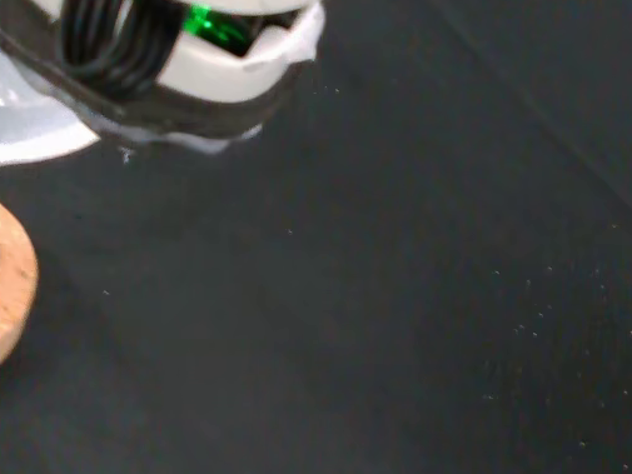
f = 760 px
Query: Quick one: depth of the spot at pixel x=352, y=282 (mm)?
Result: 387 millimeters
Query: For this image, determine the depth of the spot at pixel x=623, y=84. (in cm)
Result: 61.6 centimeters
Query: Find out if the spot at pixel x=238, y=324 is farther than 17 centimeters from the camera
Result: yes
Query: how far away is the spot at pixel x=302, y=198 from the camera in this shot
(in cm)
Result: 40.2 centimeters
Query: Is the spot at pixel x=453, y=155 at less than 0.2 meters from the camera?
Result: no
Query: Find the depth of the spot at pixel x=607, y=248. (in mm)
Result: 495 millimeters
